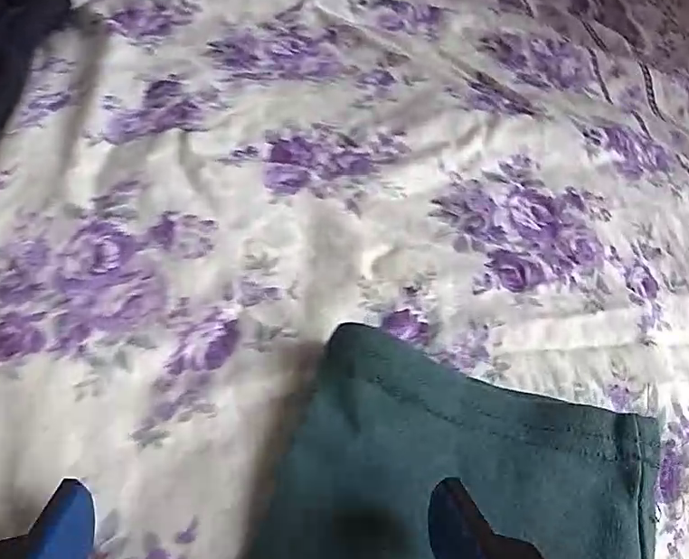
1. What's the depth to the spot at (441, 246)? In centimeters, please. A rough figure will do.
It's 19 centimeters away.
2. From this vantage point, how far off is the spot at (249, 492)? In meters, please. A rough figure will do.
Around 0.12 meters.
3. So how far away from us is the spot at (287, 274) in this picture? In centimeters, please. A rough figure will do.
I'd estimate 17 centimeters.
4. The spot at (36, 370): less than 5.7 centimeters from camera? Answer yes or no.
no
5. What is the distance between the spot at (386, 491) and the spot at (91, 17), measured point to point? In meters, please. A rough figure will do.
They're about 0.30 meters apart.
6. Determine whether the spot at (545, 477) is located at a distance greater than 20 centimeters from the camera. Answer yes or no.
no
